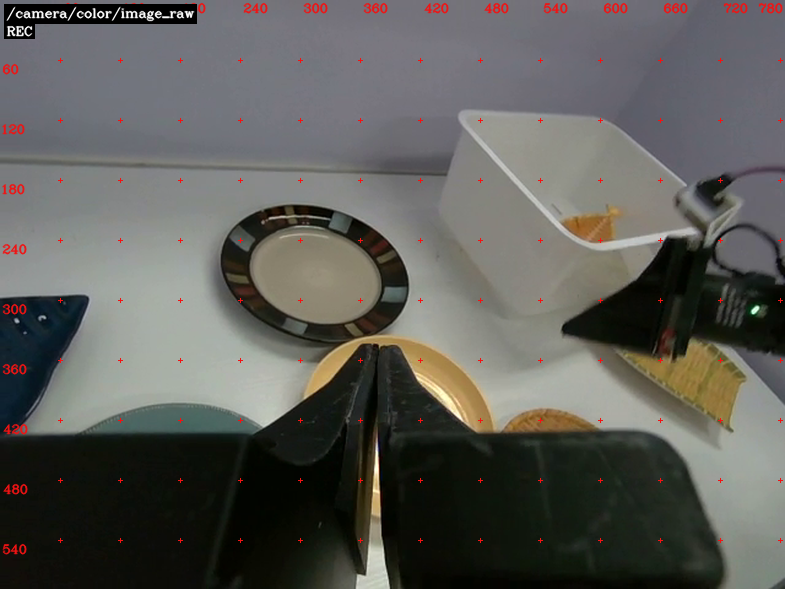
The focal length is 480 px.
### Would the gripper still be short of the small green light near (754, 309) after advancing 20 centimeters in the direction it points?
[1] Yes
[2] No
[2] No

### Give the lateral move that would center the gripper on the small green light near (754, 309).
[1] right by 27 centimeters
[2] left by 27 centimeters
[1] right by 27 centimeters

